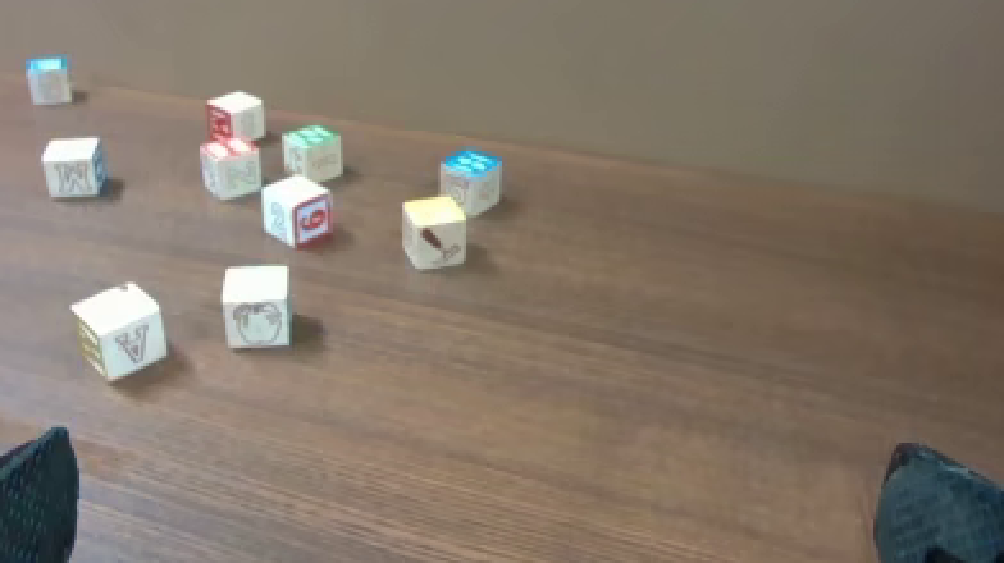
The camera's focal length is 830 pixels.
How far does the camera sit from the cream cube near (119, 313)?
0.382 m
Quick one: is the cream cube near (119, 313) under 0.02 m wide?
no
